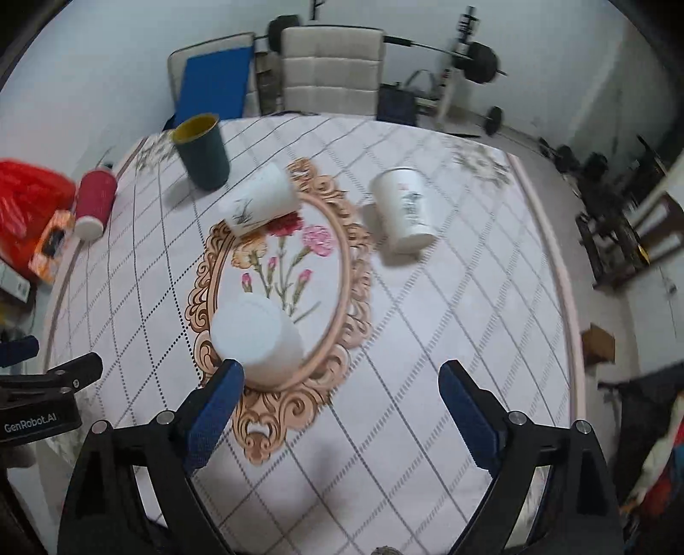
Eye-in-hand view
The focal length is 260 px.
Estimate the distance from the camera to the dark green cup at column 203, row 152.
Around 11.2 inches.

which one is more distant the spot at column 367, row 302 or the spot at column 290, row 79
The spot at column 290, row 79.

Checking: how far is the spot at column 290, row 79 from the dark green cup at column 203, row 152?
Around 30.0 inches.

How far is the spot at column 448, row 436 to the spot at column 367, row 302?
Around 7.3 inches.

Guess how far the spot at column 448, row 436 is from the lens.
Around 9.5 inches.

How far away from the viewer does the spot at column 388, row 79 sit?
Around 63.4 inches.

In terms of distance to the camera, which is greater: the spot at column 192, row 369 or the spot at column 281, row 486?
The spot at column 192, row 369.

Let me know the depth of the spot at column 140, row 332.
Around 10.5 inches.

